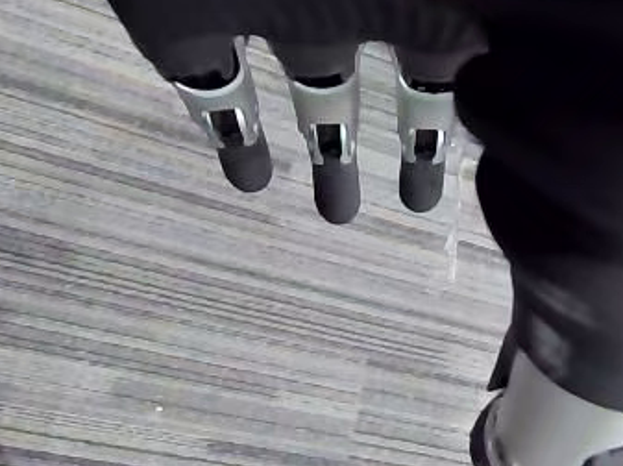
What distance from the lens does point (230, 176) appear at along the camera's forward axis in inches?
7.30

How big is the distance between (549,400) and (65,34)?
2.033ft

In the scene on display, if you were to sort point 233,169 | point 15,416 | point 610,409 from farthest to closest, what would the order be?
point 15,416
point 233,169
point 610,409

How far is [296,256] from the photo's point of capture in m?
0.561

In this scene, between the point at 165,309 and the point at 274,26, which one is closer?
the point at 274,26

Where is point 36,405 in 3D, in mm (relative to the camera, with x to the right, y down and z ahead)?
(-226, 146, 497)

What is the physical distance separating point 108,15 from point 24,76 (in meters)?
0.099

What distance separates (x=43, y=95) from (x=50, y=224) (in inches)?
4.92

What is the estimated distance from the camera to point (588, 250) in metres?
0.060

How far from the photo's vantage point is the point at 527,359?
0.256 ft

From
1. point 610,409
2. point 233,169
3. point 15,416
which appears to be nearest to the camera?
point 610,409

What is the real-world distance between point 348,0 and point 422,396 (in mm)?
510

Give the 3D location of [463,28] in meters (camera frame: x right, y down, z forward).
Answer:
(0.019, -0.026, 0.072)

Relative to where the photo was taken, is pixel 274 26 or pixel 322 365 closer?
pixel 274 26

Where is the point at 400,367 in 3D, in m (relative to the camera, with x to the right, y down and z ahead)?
(0.088, 0.135, 0.541)

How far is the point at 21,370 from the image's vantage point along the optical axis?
0.505 meters

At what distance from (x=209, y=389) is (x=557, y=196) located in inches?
19.36

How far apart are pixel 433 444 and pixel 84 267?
0.366 metres

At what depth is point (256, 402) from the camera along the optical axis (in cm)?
51.6

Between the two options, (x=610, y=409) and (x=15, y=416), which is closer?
(x=610, y=409)

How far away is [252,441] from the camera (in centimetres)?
50.6

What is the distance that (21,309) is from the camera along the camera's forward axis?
52.0 centimetres

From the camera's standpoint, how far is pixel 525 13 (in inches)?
2.20
